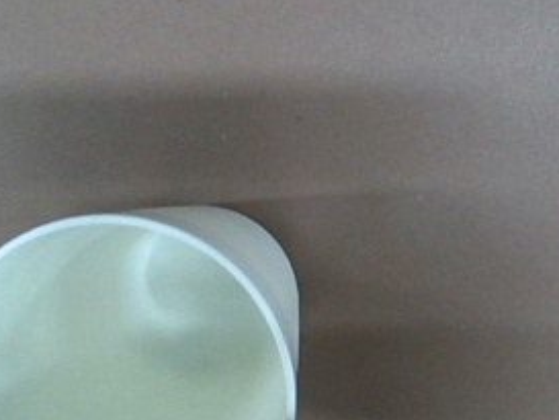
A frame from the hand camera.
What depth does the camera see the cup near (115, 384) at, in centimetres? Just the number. 23.1
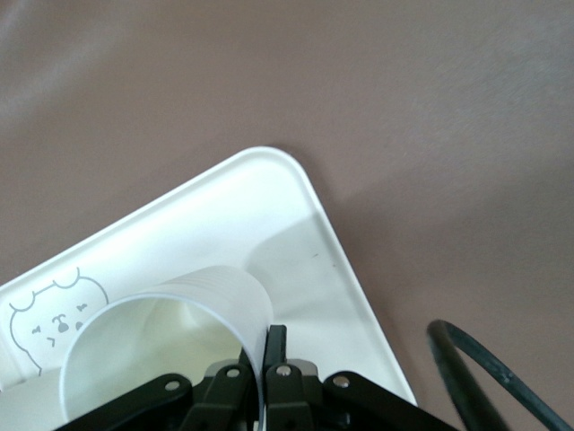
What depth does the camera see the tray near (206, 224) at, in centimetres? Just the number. 24.9
